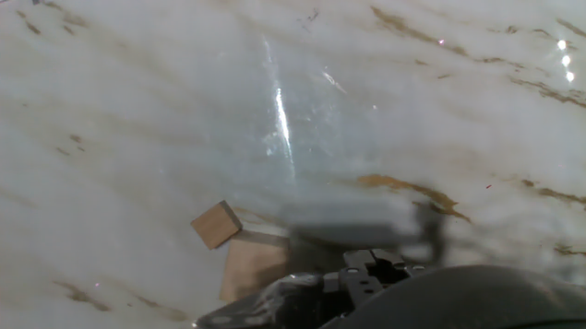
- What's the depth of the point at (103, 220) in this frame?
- about 38.2 centimetres
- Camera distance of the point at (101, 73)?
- about 38.2 centimetres
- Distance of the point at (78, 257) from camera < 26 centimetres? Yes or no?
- no
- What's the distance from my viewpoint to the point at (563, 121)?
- about 38.4 centimetres
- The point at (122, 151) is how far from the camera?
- about 38.2 centimetres
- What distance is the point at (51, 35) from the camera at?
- about 38.2 centimetres
